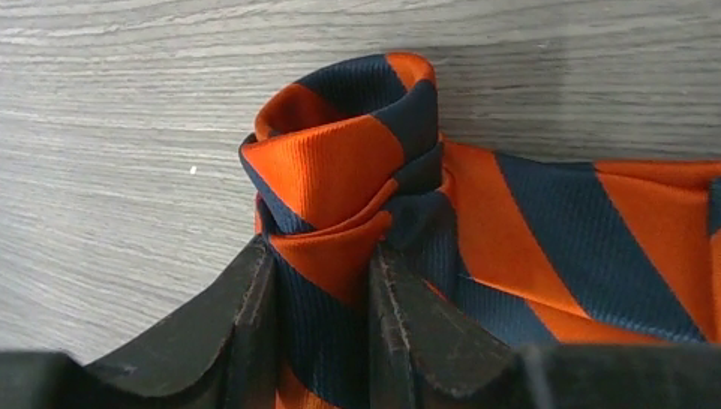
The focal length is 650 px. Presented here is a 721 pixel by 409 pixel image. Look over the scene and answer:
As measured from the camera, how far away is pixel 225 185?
22.4 cm

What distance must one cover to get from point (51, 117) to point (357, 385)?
21.1cm

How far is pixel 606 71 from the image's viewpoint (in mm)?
145

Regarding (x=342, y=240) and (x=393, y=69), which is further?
(x=393, y=69)

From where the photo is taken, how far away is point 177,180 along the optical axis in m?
0.238

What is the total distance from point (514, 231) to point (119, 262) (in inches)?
7.27

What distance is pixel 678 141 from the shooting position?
0.462ft

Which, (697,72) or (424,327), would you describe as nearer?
(424,327)

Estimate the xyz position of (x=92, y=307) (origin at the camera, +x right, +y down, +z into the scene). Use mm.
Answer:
(-125, 48, 298)

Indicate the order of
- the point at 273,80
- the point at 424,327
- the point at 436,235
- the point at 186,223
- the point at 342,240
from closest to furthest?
the point at 424,327 < the point at 342,240 < the point at 436,235 < the point at 273,80 < the point at 186,223

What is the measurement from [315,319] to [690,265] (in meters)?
0.077

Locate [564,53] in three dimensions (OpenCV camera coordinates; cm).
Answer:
(4.6, -3.5, 14.9)

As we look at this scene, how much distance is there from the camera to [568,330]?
0.156m

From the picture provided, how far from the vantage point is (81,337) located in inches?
12.27

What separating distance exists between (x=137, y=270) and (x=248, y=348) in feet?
0.629

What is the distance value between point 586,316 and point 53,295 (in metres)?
0.264

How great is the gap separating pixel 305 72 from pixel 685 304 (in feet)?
0.382

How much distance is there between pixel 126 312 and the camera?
0.283m

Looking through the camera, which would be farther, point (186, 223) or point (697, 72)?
point (186, 223)

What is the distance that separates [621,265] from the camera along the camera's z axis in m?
0.143

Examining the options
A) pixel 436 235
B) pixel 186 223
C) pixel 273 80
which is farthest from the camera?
pixel 186 223

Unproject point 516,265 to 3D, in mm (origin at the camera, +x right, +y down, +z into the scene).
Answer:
(37, 15, 158)

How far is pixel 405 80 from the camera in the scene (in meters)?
0.153
